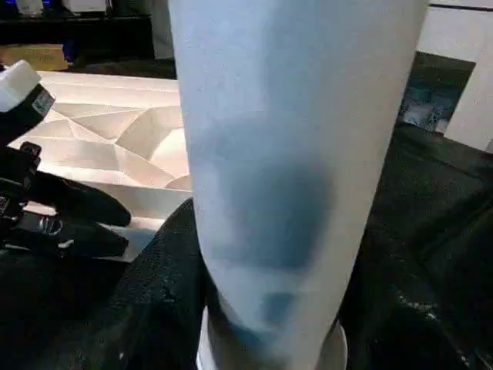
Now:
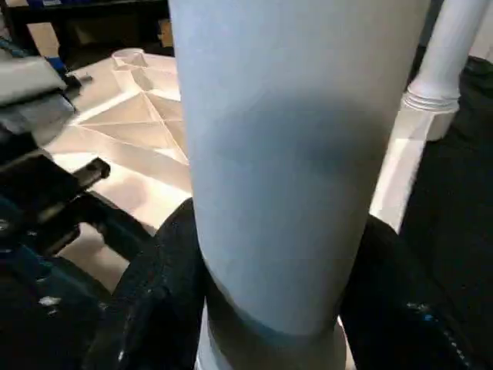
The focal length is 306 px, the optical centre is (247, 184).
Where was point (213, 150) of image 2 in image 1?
moved
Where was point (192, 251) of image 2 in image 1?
on the gripper
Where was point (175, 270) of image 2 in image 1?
on the gripper
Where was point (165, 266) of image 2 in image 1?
on the gripper
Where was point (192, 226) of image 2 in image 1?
on the gripper
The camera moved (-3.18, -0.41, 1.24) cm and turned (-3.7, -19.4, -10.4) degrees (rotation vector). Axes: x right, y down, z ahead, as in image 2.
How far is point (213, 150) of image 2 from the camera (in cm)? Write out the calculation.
In image 1: it moved, so can't triangulate
Estimated depth ≈ 5.5 cm
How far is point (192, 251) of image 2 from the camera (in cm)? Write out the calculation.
In image 1: it moves with the camera, so can't triangulate
Estimated depth ≈ 7.3 cm
